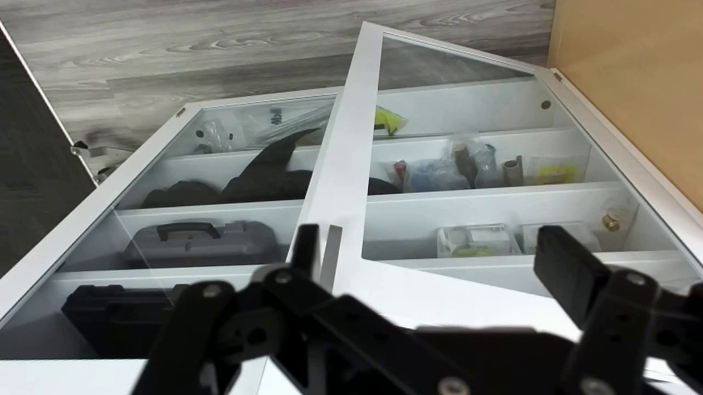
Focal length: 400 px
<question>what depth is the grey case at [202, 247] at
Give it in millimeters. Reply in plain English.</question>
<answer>The grey case at [202, 247] appears at a camera distance of 893mm.</answer>
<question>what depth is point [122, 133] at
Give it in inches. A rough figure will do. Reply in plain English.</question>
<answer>The distance from the camera to point [122, 133] is 68in.</answer>
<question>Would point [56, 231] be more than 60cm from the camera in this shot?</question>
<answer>yes</answer>
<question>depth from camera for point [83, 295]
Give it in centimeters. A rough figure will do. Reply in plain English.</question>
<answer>The depth of point [83, 295] is 78cm.</answer>
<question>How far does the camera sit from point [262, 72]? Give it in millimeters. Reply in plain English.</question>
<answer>Point [262, 72] is at a depth of 1513mm.</answer>
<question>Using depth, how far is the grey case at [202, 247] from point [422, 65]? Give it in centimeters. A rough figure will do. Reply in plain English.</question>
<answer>The real-world distance between the grey case at [202, 247] and point [422, 65] is approximately 95cm.</answer>
